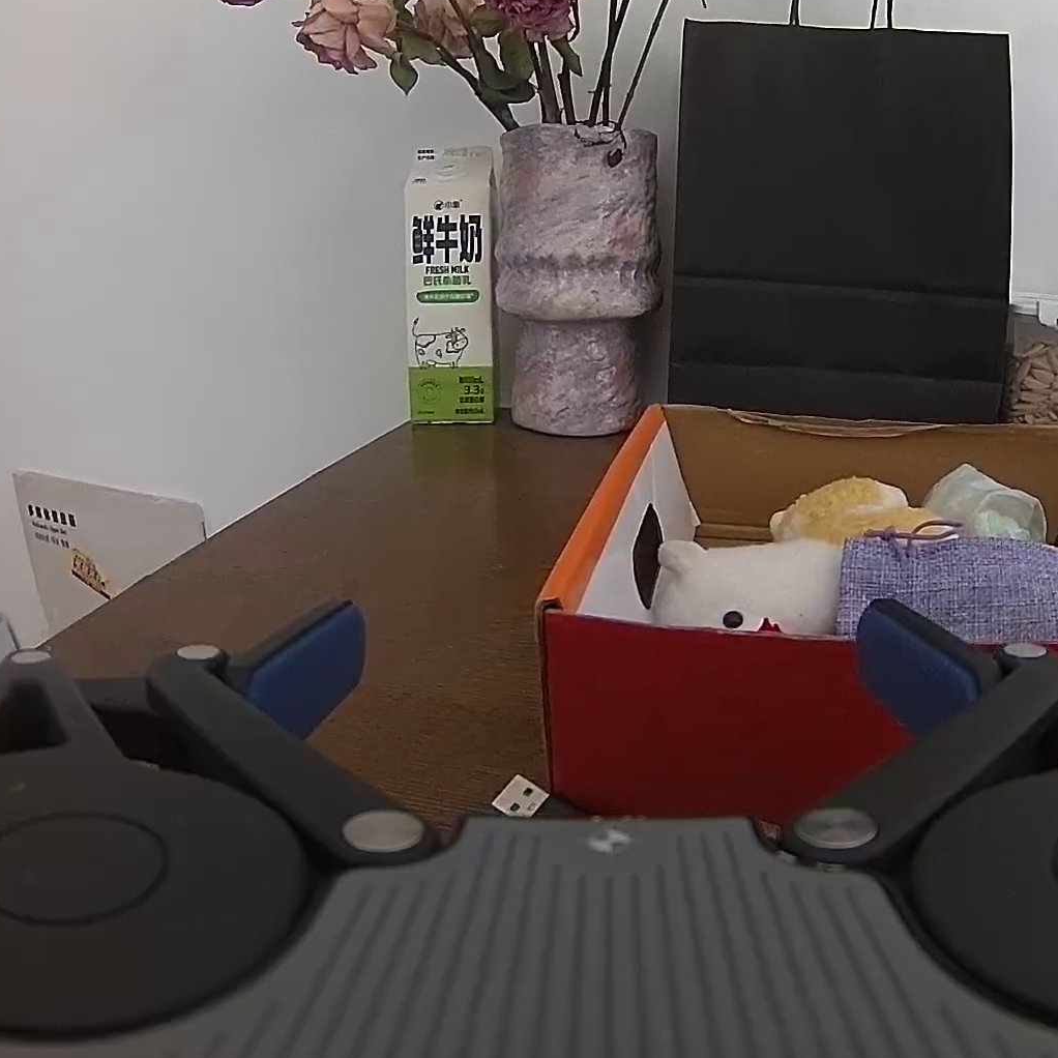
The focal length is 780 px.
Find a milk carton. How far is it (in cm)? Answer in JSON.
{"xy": [448, 190], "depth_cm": 61.1}
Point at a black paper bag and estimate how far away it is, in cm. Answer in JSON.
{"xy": [839, 280], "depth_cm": 54.9}
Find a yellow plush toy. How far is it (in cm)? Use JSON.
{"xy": [845, 508], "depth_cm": 30.3}
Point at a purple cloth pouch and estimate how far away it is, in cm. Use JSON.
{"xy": [994, 592], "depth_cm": 23.2}
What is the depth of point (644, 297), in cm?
59.8
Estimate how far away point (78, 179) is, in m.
0.800
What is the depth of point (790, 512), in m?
0.334
